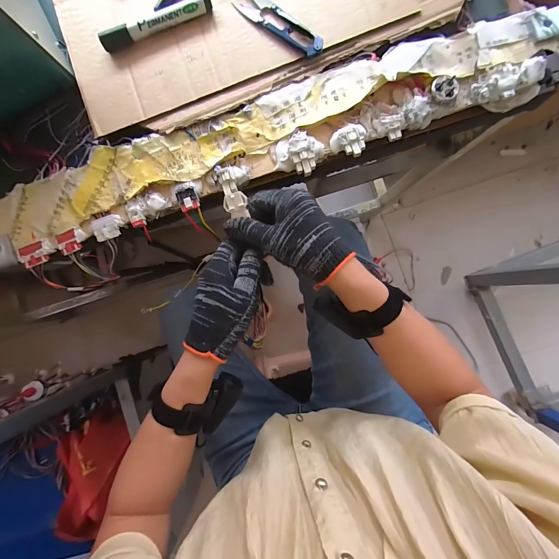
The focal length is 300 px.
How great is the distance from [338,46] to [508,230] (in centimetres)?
105.2

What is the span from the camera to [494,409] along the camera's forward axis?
303 millimetres

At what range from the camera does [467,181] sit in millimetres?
1062

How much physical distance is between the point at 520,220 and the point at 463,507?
1151 mm

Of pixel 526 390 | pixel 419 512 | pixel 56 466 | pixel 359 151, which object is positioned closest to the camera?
pixel 419 512

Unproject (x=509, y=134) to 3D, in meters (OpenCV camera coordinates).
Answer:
(0.794, -0.508, 1.070)

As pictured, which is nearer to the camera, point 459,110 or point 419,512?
point 419,512

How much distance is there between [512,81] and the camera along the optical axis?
315mm

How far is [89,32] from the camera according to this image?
0.332m

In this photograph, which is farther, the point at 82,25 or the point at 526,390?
the point at 526,390

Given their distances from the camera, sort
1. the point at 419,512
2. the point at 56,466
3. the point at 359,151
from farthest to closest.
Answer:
the point at 56,466, the point at 359,151, the point at 419,512

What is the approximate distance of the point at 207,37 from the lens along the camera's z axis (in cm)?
32.6

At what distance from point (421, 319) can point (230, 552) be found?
0.266 metres

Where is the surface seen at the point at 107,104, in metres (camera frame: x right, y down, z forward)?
(-0.198, -0.201, 0.324)

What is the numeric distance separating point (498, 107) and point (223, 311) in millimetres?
384

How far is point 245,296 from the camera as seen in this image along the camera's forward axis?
30.3 cm

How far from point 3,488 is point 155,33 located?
5.250 ft

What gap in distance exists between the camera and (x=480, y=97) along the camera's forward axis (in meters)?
0.323

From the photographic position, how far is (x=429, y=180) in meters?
1.038

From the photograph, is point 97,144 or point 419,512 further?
point 97,144

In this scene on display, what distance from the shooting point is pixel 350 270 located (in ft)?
0.992

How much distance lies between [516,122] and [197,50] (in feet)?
3.897

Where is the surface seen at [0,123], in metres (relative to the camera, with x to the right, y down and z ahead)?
(-0.337, -0.189, 0.335)
